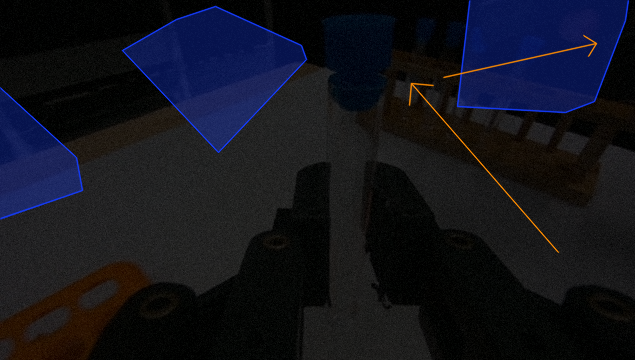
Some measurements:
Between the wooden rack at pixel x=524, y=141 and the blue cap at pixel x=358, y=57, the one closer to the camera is the blue cap.
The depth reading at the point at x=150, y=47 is 1561 millimetres.
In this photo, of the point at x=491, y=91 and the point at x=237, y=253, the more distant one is the point at x=491, y=91.
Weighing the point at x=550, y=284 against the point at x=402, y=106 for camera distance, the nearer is the point at x=550, y=284.
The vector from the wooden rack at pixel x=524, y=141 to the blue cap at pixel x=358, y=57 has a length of 370 millimetres.
